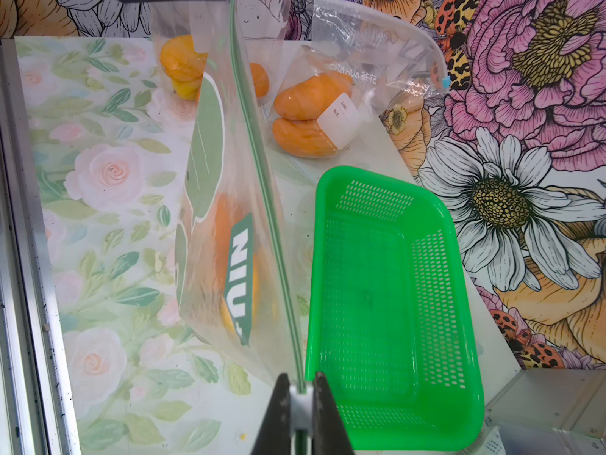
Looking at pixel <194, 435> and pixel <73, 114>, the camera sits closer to pixel <194, 435>.
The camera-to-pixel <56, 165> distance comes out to 39.0 cm.
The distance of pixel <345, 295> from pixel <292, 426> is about 38.5 cm.
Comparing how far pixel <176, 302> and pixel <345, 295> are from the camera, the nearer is pixel <176, 302>.
